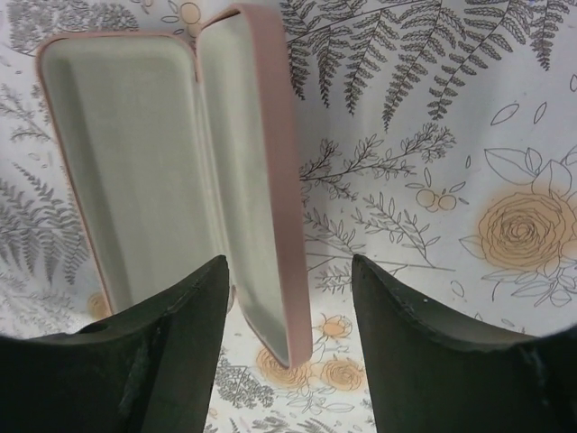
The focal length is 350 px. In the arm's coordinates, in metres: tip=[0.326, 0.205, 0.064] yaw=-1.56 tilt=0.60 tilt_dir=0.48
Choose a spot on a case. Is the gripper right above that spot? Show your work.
Case: pixel (177, 140)
Where the gripper would land: (288, 265)
Offset right in the image ≈ -0.082 m
Offset up in the image ≈ 0.045 m
Image right, in the arm's axes = (cos(yaw), sin(yaw)) = (cos(-1.56), sin(-1.56)) = (0.011, -1.000)
Image up, in the arm's axes = (-sin(yaw), cos(yaw)) = (1.000, 0.011)
Move = offset right * image right + offset up * image up = -0.082 * (0.011, -1.000) + 0.045 * (1.000, 0.011) = (0.044, 0.082) m
New position = tip + move = (0.326, 0.205) + (0.044, 0.082) = (0.370, 0.287) m
Distance to move = sqrt(0.044^2 + 0.082^2) = 0.093 m
Lined up (within 0.02 m)? 0.093 >= 0.02, so no
